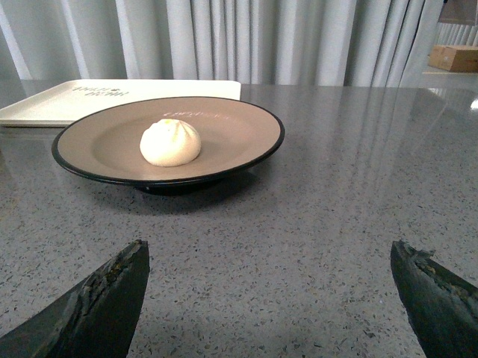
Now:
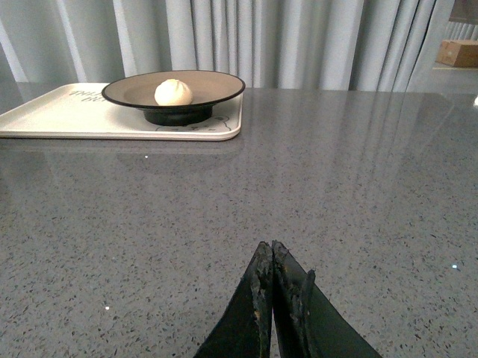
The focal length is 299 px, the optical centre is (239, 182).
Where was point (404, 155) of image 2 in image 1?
[395, 140]
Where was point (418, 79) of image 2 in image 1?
[411, 75]
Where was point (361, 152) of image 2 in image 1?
[354, 138]
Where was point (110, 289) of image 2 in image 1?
[116, 250]
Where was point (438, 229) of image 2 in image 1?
[424, 201]
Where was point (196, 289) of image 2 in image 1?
[196, 250]
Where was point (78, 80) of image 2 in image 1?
[80, 77]
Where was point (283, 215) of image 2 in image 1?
[278, 190]
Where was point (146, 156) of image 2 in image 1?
hidden
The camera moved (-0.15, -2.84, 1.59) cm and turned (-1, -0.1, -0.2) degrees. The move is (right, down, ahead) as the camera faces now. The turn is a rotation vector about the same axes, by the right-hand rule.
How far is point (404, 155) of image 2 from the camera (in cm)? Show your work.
Match in image 1: (395, 140)
Lens distortion: small
Without the rotation = (395, 140) rotated by (1, 0.1, 0.2) degrees = (396, 135)
Disparity in y = 135 − 155 = -20 px
Pixels from centre = 135 − 182 = -47 px
Depth = (focal length × move down − pixels from centre × move ahead) ÷ disparity = (299 × (-2.84) − (-47) × 1.59) ÷ (-20) = (-849.16 − (-74.73)) ÷ (-20) = -774.43 ÷ (-20) = 38.7 cm
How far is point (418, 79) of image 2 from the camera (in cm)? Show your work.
Match in image 1: (411, 75)
Lens distortion: small
Without the rotation = (411, 75) rotated by (1, 0.1, 0.2) degrees = (413, 70)
Disparity in y = 70 − 79 = -9 px, too small to triangulate
Estimated depth ≈ 65.1 cm
